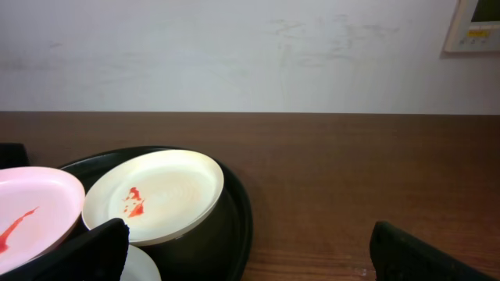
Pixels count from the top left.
Operator: Considering only the image's vertical axis, to reach the small tray at 205,256, which way does the plate at 158,191 need to move?
Robot: Down.
Operator: To be centred horizontally in the shot, must the plate at 158,191 move to the right or to the left?
Robot: Right.
Operator: Would moving right or moving left take the gripper toward the small tray at 205,256?
Robot: Left.
